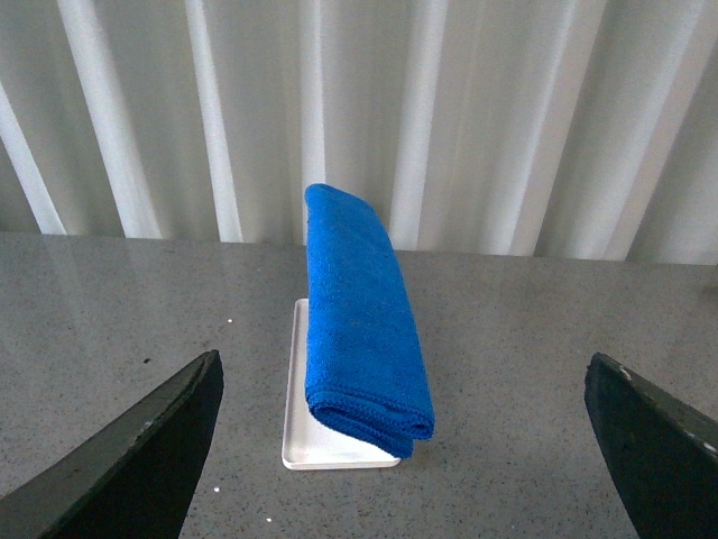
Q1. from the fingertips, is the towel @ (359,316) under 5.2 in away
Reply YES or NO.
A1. NO.

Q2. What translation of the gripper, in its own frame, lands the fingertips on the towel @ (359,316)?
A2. Left by 0.3 in, then down by 5.2 in, then forward by 8.3 in.

